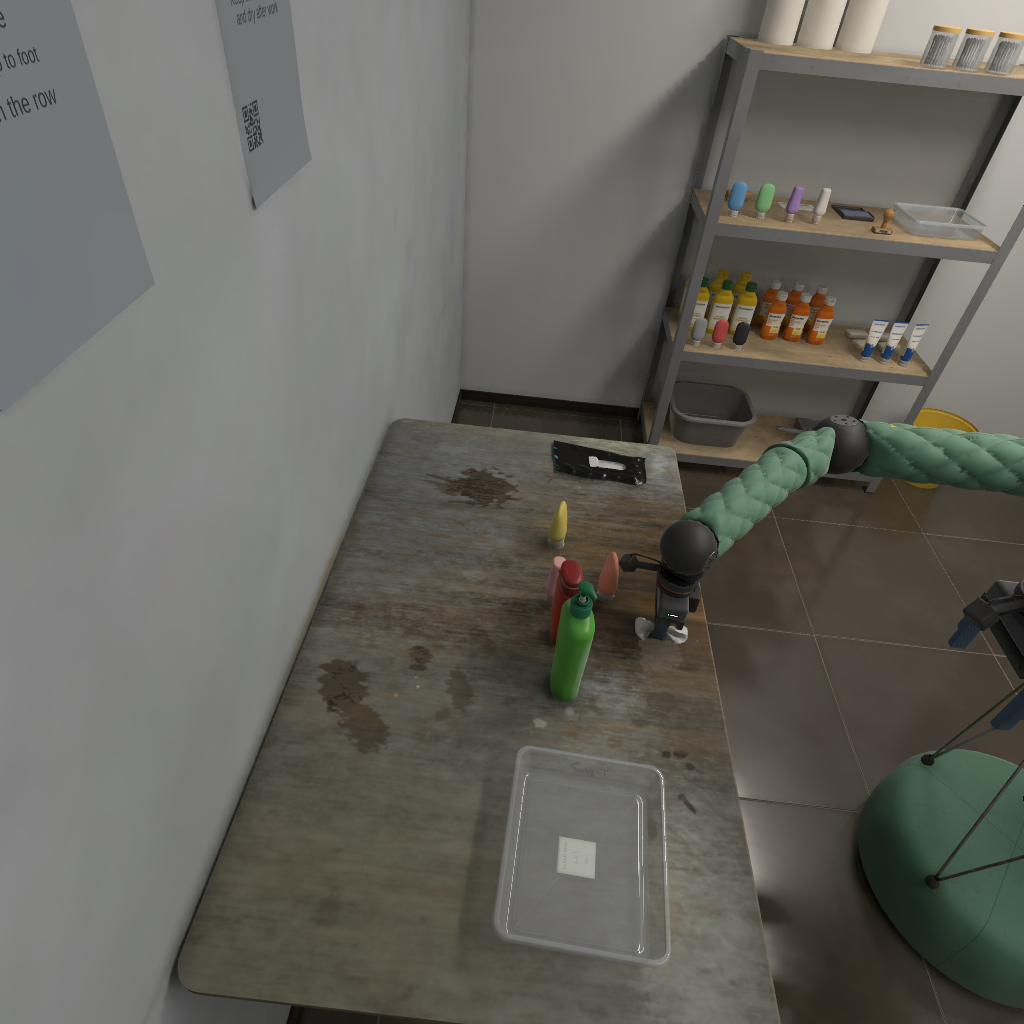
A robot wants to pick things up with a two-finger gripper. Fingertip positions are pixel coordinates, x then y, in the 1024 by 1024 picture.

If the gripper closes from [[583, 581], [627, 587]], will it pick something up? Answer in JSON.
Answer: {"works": false, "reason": "misses"}

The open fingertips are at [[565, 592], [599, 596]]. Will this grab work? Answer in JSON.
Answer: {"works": true}

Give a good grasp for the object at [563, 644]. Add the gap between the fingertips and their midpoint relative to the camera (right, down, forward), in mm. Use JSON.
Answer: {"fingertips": [[561, 599], [607, 606]], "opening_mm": 67, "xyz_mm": [104, 130, 943]}

